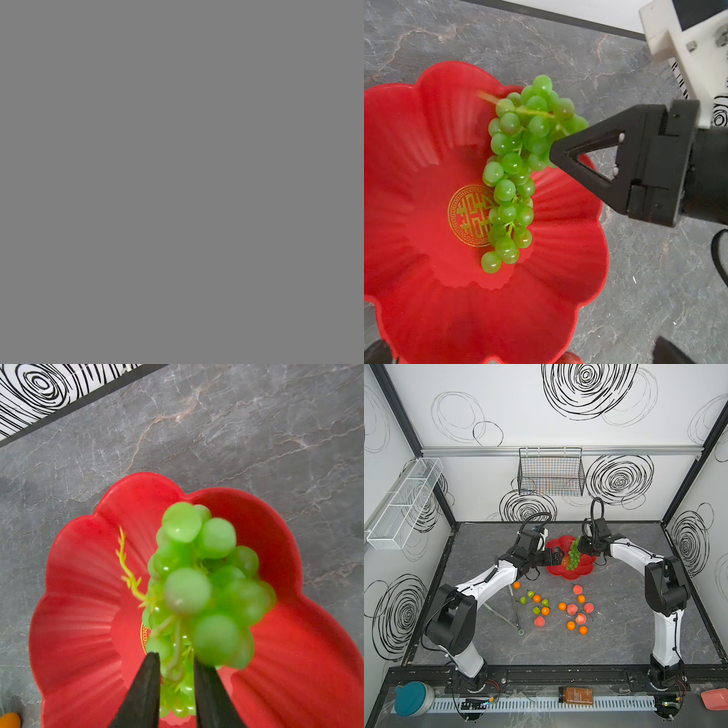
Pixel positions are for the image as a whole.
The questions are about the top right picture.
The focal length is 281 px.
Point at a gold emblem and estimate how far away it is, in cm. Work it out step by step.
Pixel: (470, 215)
Edges: (465, 243), (474, 184)
Size in the image = sqrt((474 - 465)^2 + (243 - 184)^2) = 60 px
Actual size ≈ 5.7 cm
Distance = focal length * actual size / size in the image = 281 * 5.7 / 60 = 26.7 cm
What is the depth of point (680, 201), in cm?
16.3
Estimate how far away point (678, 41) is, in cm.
17.6
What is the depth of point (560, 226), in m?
0.304
